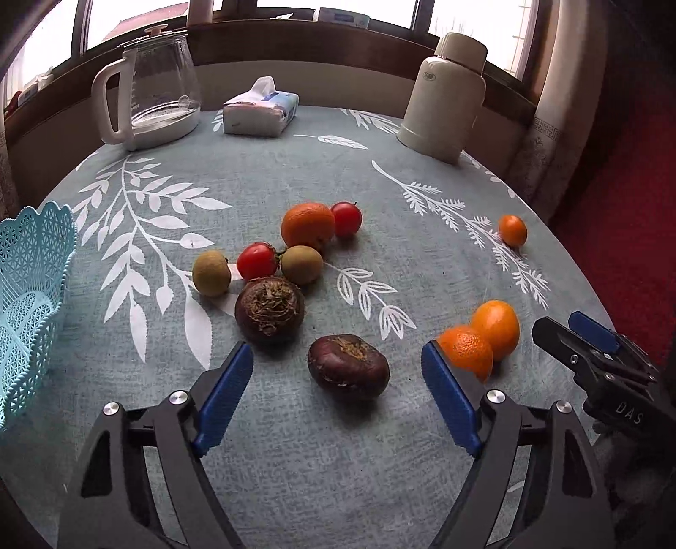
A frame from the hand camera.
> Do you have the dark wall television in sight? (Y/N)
N.
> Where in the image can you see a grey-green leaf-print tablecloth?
(295, 455)
